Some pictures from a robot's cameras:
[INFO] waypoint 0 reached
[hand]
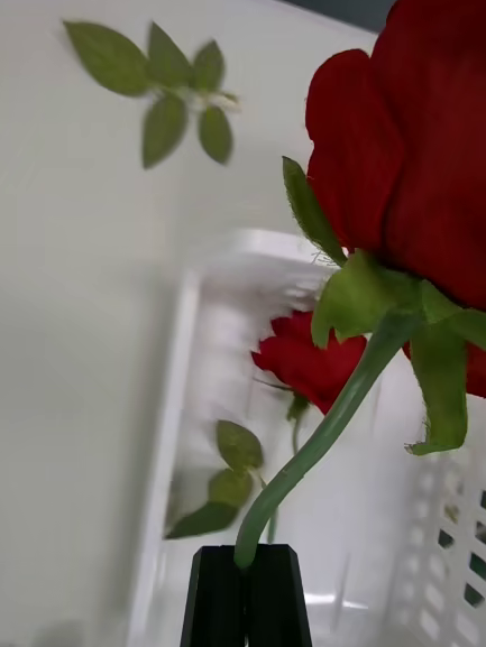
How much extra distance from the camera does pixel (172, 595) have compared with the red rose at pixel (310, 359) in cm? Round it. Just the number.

5

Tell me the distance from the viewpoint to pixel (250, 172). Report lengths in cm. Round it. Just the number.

38

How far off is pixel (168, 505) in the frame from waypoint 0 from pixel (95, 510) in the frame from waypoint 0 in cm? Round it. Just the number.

6

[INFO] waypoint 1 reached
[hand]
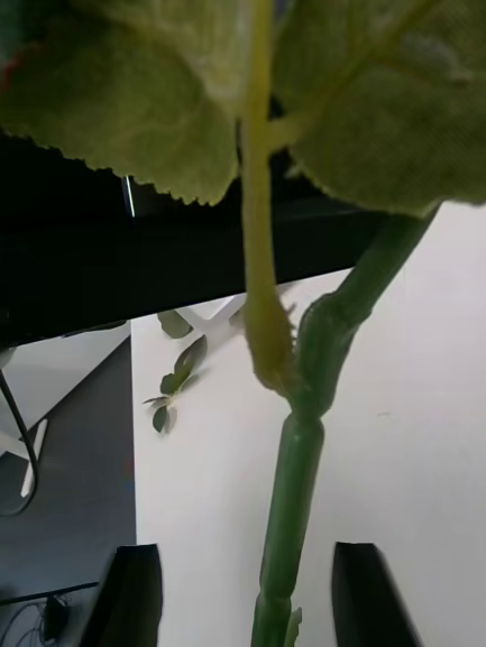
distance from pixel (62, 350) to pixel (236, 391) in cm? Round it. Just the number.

223

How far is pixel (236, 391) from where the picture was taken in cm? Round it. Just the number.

55

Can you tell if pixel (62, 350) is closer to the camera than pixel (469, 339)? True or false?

false

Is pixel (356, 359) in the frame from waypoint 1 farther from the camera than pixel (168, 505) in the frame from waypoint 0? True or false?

true

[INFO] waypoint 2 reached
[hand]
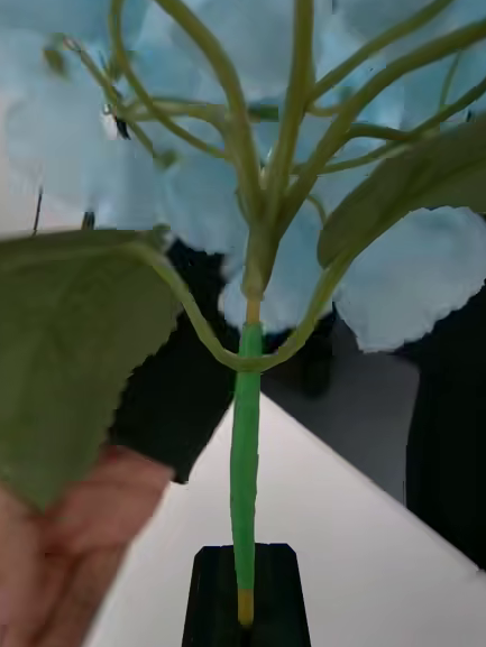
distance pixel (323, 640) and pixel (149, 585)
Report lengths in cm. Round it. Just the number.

15

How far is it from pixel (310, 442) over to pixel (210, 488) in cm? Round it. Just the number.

13

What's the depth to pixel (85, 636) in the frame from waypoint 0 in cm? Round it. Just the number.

36

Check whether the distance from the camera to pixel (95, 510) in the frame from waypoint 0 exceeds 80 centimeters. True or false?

false

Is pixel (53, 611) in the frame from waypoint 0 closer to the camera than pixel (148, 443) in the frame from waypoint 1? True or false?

true

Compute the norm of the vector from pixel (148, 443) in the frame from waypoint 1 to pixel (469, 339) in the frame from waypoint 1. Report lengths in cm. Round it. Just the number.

44

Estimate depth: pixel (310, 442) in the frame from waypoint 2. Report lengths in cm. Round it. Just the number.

51

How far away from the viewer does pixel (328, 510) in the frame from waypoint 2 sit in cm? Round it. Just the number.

43

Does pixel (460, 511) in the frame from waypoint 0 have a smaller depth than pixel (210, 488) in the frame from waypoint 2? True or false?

true

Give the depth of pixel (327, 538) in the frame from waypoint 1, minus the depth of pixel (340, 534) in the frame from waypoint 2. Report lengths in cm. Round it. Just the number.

-5

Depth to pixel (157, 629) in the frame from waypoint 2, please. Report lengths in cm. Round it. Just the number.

34

